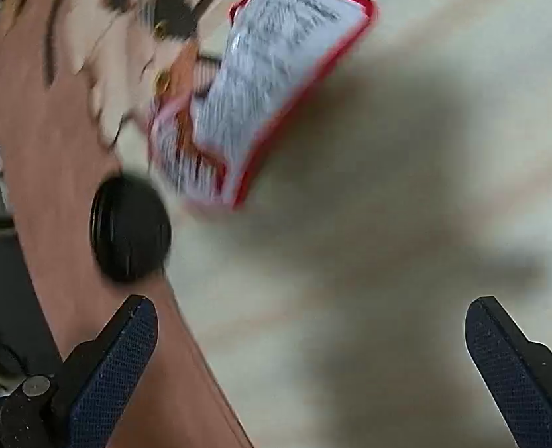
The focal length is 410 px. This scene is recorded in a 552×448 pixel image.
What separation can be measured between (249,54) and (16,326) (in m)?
1.035

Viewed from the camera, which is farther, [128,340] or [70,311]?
[70,311]

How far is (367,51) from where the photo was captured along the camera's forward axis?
19.2 cm

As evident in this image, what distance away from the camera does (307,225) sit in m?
0.226

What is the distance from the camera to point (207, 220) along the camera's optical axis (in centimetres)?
26.6

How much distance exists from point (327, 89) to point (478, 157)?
8.7 cm

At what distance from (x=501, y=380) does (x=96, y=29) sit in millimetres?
398

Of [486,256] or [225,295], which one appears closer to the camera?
[486,256]

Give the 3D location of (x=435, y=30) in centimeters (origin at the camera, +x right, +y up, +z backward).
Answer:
(7.7, 9.3, -17.1)

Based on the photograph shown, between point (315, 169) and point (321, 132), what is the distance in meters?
0.020

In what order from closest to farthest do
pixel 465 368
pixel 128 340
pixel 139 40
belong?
pixel 128 340, pixel 465 368, pixel 139 40

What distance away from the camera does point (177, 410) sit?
12.58 inches

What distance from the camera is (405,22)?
179 millimetres

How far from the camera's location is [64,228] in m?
0.390

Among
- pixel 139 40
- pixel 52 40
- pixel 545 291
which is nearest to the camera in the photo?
pixel 545 291

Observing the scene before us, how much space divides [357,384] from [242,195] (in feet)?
0.424

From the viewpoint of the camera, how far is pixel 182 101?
0.864 feet

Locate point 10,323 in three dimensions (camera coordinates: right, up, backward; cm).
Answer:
(-69.8, -27.3, -88.5)

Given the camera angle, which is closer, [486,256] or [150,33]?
[486,256]

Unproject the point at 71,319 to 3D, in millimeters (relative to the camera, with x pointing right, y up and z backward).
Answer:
(-229, -110, -409)

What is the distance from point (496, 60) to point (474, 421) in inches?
7.31

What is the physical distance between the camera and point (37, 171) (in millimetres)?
420

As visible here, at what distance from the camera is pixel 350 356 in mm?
221
